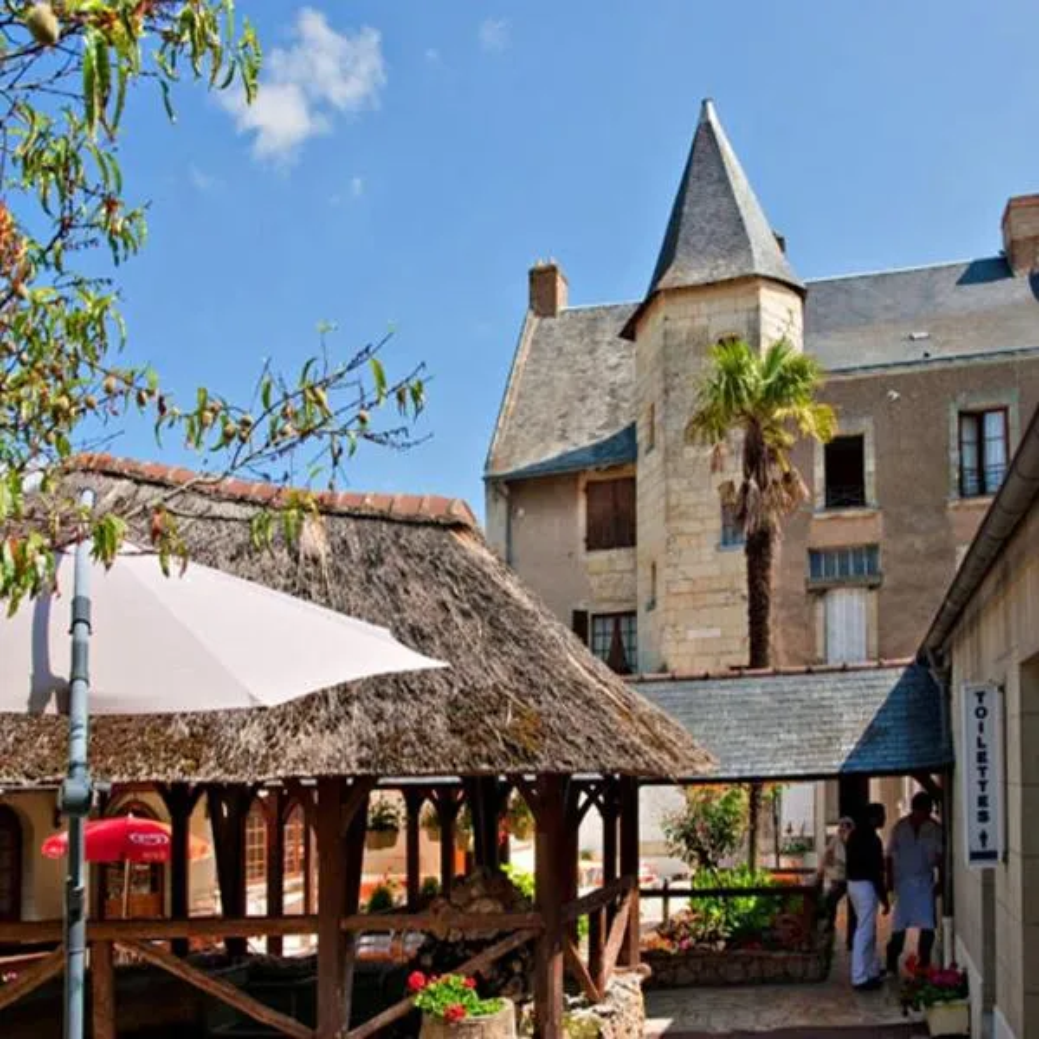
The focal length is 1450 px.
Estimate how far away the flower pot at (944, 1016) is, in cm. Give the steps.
Edges: (924, 1019), (970, 1019)
Physical size: about 31.9 cm
Apparent size = 970 - 924 = 46 px
Distance = focal length * physical size / apparent size = 1450 * 31.9 / 46 = 1005.5 cm
